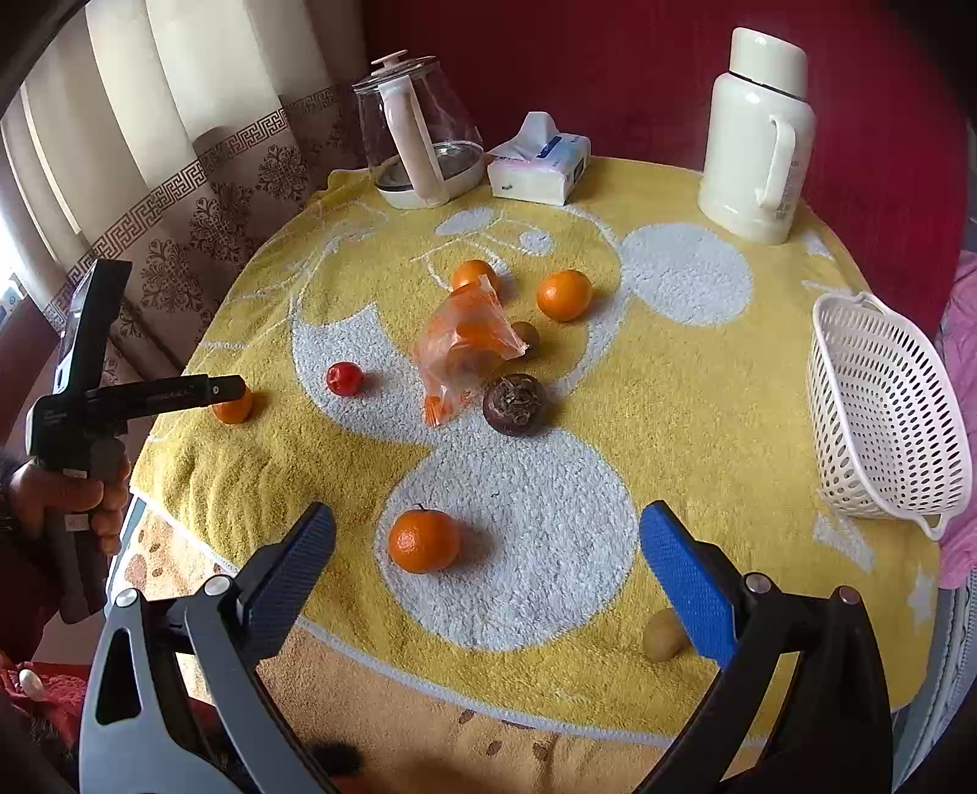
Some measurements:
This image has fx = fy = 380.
Give the 3D distance separating the orange plastic bag @ (466,344) and the small yellowish fruit @ (662,636). Measure in cm. Round it. -> 20 centimetres
Measure the tissue pack @ (541,164) to the red tomato @ (344,377), straight line. Measure in cm. Round it. -> 30 centimetres
Set the gripper width for the dark round fruit @ (515,402): how wide is it in cm? Round it. -> 4 centimetres
I want to know how far the dark round fruit @ (515,402) is from the camera. Measure in cm. Round it. -> 23 centimetres
